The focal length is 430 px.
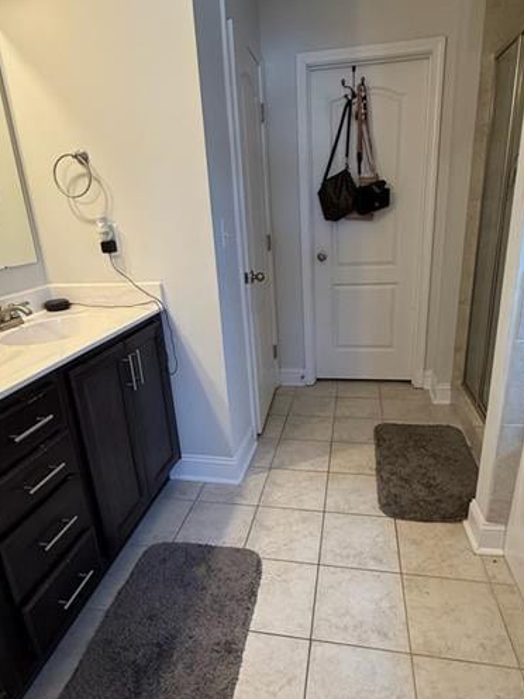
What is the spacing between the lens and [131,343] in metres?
1.64

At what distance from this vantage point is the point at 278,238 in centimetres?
289

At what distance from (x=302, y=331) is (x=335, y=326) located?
24 cm

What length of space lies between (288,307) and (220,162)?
1329 millimetres

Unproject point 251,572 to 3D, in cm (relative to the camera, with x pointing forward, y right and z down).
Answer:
(156, -4, 83)

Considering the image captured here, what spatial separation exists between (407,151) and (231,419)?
1.95 metres

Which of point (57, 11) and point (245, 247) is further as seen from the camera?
point (245, 247)

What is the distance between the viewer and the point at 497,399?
1460mm

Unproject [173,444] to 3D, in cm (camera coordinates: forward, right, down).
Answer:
(202, -41, 45)

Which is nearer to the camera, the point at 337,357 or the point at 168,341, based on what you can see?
the point at 168,341

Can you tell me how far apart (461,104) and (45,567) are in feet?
9.51

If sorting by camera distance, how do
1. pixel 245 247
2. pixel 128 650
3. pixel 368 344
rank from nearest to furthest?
1. pixel 128 650
2. pixel 245 247
3. pixel 368 344

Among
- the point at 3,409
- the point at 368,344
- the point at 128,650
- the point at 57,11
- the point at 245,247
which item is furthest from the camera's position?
the point at 368,344

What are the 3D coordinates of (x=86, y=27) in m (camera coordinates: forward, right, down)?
(1.64, -0.65, -1.20)

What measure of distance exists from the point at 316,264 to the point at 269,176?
0.64 m

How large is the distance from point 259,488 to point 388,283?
164 centimetres

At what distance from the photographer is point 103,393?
149 centimetres

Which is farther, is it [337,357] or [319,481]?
[337,357]

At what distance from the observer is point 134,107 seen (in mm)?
1675

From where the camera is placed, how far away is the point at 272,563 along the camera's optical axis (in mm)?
1610

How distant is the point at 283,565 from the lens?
62.8 inches

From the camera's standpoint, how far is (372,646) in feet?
4.19

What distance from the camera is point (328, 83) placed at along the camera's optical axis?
8.58 feet
